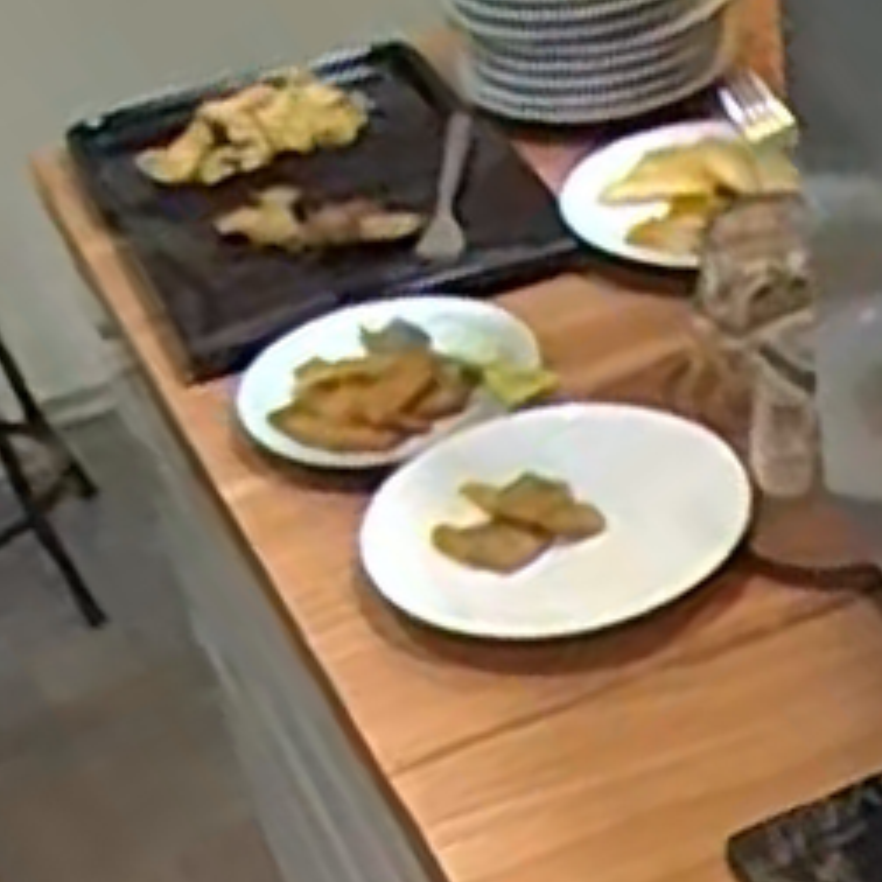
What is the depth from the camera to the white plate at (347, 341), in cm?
96.2
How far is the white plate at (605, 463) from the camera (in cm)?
88.3
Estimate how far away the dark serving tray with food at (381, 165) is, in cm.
111.2
